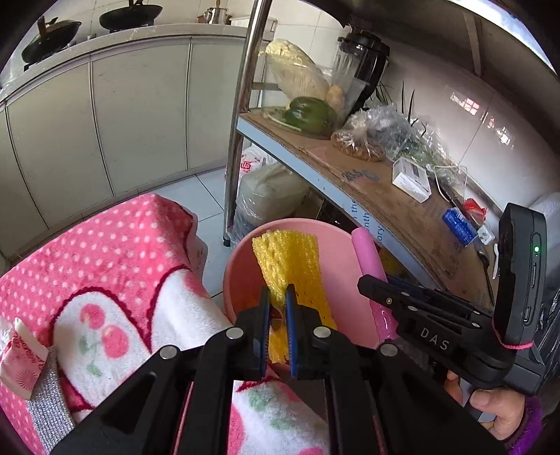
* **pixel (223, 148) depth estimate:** 103.5 cm
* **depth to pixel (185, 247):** 28.8 cm
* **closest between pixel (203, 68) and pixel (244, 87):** pixel (244, 87)
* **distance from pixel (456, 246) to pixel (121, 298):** 46.3 cm
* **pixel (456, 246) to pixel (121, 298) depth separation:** 10.8 cm
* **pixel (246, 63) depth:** 35.8 cm
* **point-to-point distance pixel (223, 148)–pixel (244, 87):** 67.8 cm
